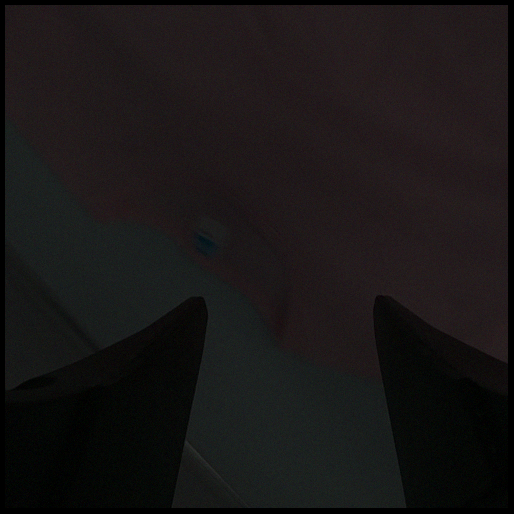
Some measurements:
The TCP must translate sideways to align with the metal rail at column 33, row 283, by 9.4 inches left.
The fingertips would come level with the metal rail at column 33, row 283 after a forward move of 5.4 inches.
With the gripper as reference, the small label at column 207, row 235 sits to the left.
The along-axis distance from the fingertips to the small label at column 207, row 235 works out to 5.3 inches.
